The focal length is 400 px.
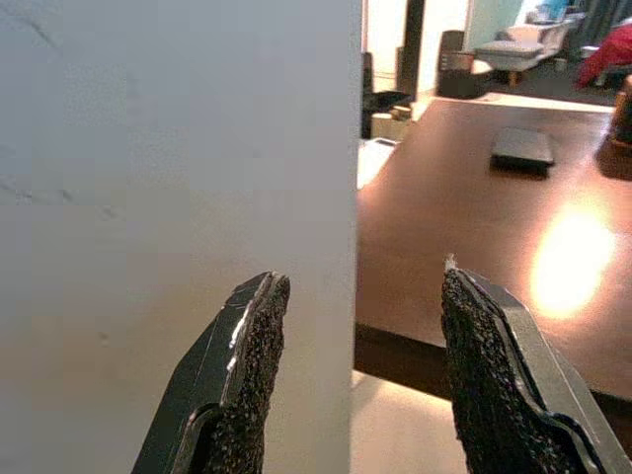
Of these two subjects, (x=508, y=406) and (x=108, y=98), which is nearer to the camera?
(x=508, y=406)

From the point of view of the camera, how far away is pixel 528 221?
1.328 feet

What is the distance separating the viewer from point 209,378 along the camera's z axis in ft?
0.24

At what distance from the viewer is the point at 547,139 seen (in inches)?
22.56

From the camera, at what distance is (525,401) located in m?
0.07

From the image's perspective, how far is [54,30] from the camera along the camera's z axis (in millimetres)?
118

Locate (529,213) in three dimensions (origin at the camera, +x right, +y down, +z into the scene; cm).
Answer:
(22.1, -2.4, 41.9)

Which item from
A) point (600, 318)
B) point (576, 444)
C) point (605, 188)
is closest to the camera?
point (576, 444)

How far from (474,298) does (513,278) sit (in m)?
0.27

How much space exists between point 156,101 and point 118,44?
2.1 centimetres

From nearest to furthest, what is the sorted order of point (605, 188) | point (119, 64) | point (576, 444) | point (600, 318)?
point (576, 444) → point (119, 64) → point (600, 318) → point (605, 188)

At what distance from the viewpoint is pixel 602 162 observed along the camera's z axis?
0.53 m

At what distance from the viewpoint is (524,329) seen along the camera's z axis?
78 mm

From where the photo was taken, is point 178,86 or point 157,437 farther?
point 178,86

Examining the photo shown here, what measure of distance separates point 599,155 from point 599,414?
61.0 cm

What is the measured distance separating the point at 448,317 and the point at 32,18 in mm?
140

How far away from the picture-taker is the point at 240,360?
77 mm

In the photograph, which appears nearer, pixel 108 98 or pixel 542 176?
pixel 108 98

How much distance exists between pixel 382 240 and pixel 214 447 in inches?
12.72

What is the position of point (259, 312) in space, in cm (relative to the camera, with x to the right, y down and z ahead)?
(-1.3, 1.7, 9.2)

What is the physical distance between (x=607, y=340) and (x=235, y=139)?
10.57 inches

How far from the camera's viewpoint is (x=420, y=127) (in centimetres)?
70.5

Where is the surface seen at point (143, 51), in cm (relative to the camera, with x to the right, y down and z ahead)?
(-5.8, -6.3, 13.8)
